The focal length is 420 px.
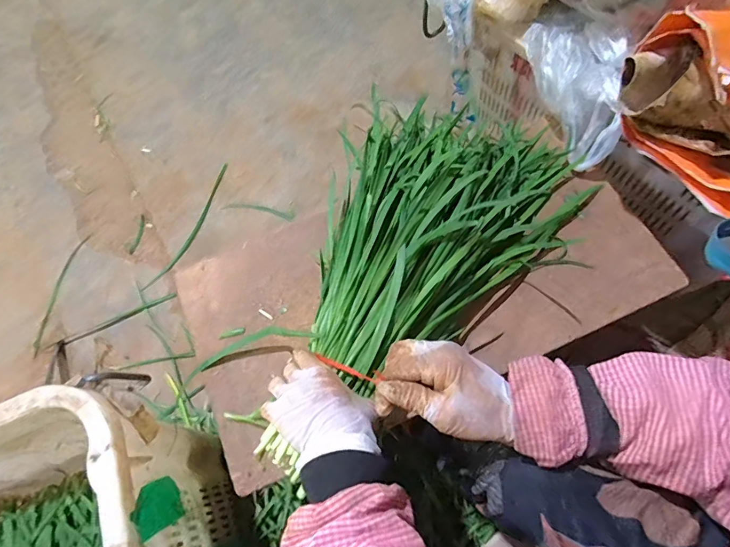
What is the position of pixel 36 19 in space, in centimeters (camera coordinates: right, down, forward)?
(-95.3, -73.7, 121.9)

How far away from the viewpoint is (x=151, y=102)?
106.3 centimetres

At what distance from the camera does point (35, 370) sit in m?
0.805

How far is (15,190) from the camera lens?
0.962 metres

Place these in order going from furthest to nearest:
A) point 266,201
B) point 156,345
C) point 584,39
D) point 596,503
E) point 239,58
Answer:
point 239,58, point 266,201, point 156,345, point 584,39, point 596,503

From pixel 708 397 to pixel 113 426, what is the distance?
0.511 meters

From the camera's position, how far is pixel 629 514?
321 mm

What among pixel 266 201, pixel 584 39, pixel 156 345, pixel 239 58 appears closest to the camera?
pixel 584 39

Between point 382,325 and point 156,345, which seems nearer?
point 382,325

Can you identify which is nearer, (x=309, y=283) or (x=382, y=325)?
(x=382, y=325)

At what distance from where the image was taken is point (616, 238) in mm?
546

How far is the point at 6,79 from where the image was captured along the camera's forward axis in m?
1.110

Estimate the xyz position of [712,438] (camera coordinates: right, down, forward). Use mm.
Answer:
(234, 111, 288)

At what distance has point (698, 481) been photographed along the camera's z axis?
0.293 meters

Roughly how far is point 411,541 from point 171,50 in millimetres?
1248

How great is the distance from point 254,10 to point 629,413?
1294mm

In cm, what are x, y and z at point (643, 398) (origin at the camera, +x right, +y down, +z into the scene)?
(20.0, 9.0, 30.7)

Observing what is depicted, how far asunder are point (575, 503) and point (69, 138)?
1238 millimetres

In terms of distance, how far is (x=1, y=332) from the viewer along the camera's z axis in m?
0.848

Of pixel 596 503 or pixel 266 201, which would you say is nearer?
pixel 596 503

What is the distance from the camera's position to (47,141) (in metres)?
1.022

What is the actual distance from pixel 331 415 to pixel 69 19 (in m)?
1.446

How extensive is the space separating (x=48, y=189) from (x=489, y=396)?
1085mm
